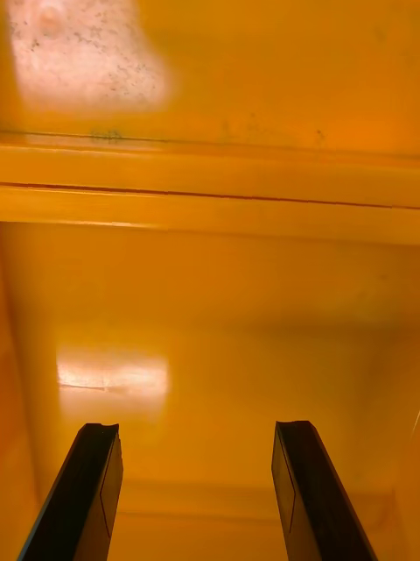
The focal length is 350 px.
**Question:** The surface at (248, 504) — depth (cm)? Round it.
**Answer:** 29 cm

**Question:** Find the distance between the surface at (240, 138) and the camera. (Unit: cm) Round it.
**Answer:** 19 cm

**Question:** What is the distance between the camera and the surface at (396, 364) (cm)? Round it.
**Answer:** 24 cm

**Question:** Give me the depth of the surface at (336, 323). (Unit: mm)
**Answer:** 230 mm

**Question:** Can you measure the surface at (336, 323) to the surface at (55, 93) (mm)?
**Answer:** 219 mm

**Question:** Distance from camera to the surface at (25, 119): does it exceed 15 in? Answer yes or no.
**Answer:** no

